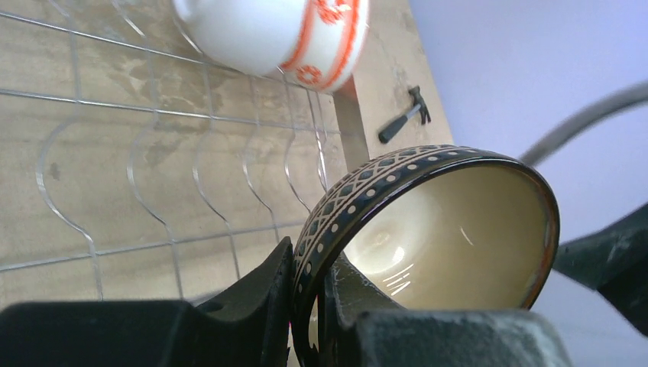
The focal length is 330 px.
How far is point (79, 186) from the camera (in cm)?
20.4
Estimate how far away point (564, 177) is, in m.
0.579
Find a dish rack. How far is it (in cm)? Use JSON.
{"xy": [172, 160], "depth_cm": 24.9}
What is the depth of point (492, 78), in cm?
61.5
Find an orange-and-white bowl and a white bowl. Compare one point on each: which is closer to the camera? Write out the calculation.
Orange-and-white bowl: at (318, 66), depth ≈ 25.2 cm
White bowl: at (244, 30), depth ≈ 19.5 cm
Comparison: 19.5 < 25.2
Closer to the camera: white bowl
